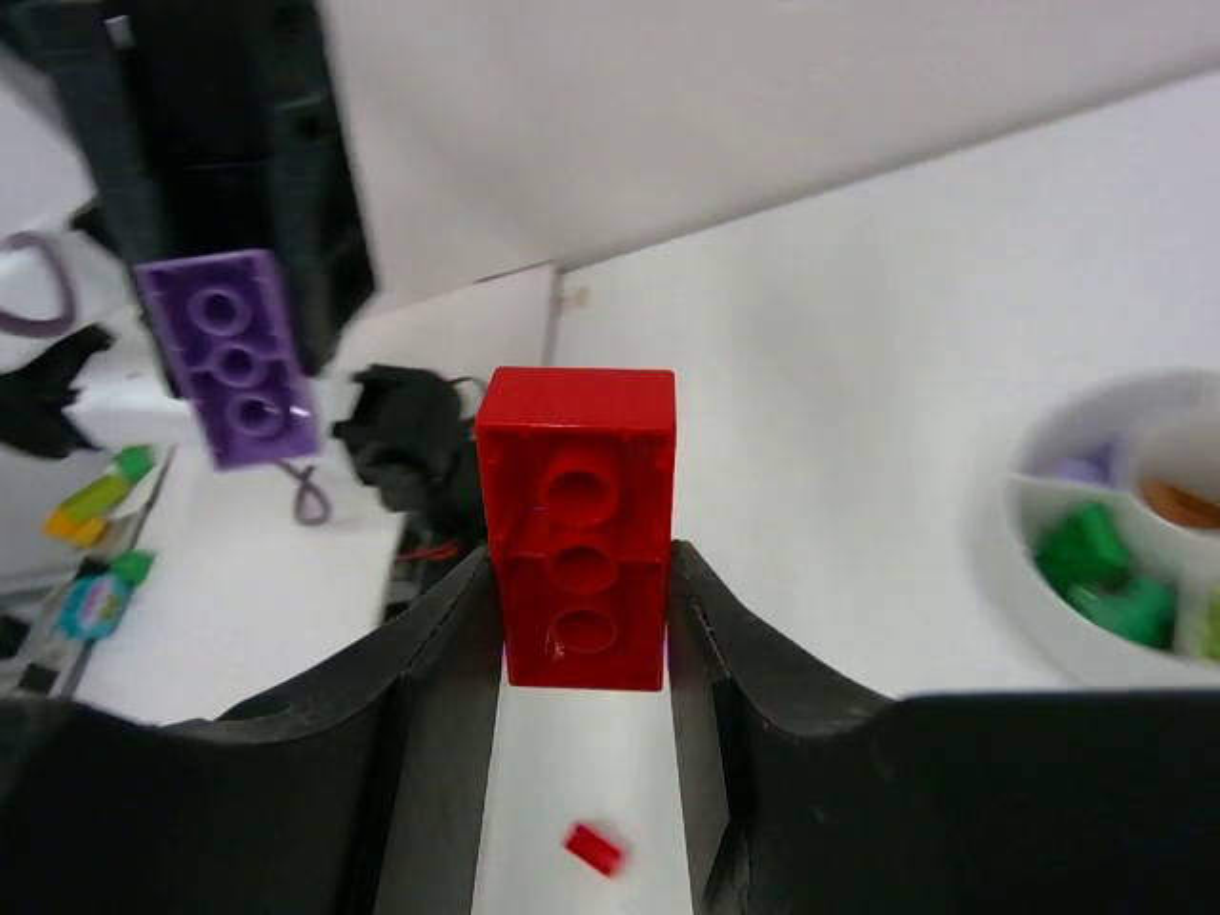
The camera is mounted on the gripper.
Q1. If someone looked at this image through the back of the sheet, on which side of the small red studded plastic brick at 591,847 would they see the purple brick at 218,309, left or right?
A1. right

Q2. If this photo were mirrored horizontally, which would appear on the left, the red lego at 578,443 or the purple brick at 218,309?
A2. the red lego

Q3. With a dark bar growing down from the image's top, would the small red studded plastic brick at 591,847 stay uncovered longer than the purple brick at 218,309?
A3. yes

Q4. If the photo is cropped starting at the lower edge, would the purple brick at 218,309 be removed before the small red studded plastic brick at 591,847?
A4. no

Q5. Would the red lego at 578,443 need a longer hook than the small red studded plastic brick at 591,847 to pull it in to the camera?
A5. no

